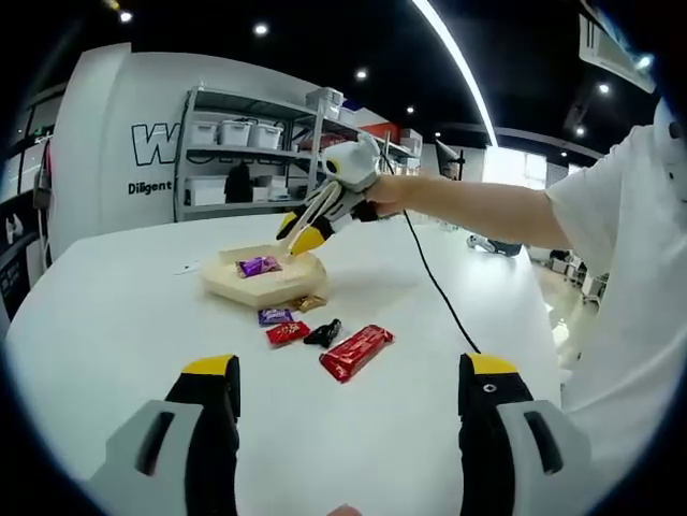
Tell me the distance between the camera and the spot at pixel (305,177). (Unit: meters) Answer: Close to 3.04 m.
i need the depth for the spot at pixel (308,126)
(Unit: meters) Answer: About 2.75 m from the camera.
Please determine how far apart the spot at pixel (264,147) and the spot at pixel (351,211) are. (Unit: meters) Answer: approx 2.16 m
